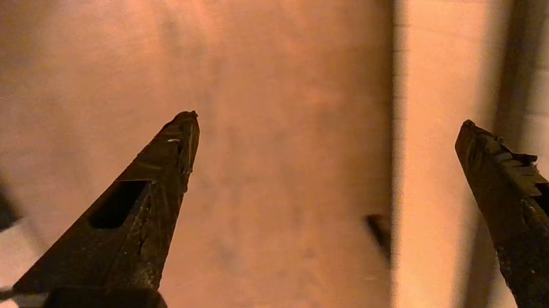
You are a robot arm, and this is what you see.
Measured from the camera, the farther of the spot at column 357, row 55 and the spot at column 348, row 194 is the spot at column 348, row 194.
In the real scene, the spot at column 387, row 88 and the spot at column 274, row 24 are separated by 162 mm, point to point.
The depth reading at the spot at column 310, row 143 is 443 mm.
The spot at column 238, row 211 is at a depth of 473 mm.
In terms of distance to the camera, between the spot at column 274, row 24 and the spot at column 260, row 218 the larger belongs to the spot at column 260, row 218.
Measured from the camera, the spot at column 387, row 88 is 422 mm away.
